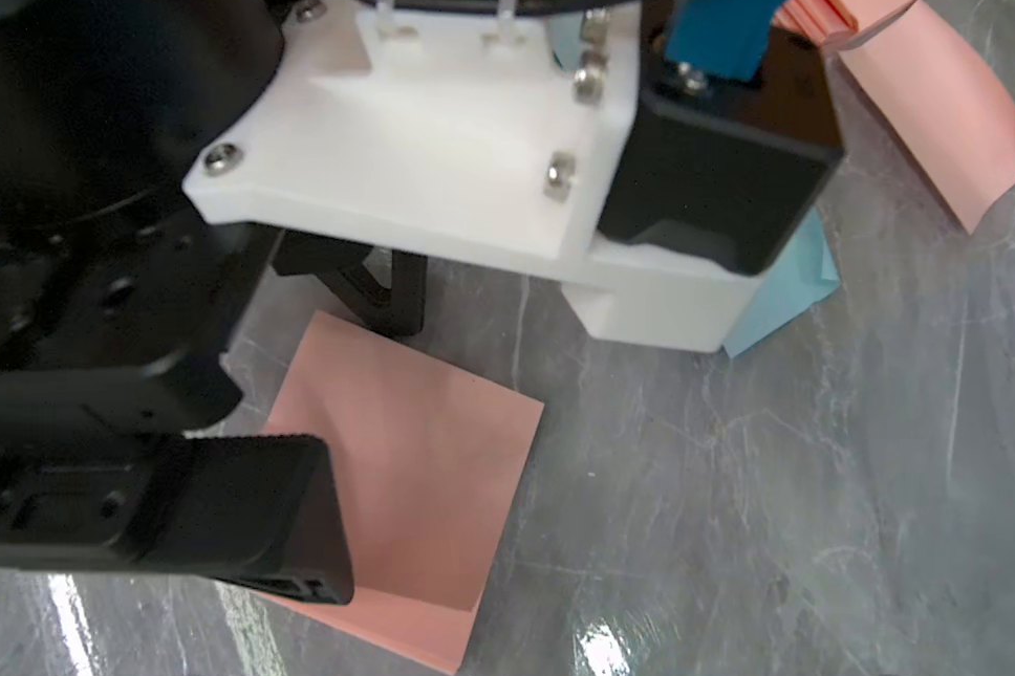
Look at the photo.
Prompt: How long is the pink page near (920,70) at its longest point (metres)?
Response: about 0.076 m

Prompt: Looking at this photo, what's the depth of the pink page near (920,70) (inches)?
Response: about 11.1 in

